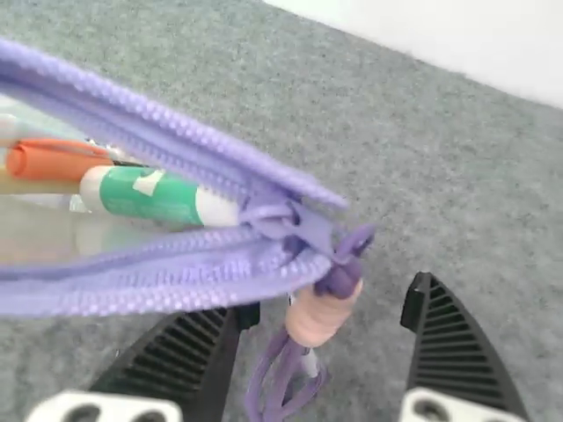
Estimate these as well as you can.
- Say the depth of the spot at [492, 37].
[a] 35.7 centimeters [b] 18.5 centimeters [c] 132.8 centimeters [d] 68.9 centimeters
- a
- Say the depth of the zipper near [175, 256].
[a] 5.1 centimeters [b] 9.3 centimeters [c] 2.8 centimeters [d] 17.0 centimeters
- b
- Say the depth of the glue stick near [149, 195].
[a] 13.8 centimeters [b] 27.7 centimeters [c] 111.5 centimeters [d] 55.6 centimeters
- a
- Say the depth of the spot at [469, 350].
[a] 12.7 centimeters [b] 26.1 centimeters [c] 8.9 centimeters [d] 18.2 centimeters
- c
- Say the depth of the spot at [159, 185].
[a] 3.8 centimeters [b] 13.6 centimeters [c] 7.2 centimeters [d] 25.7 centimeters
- b
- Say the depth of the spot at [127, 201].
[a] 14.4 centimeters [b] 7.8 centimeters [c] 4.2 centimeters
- a
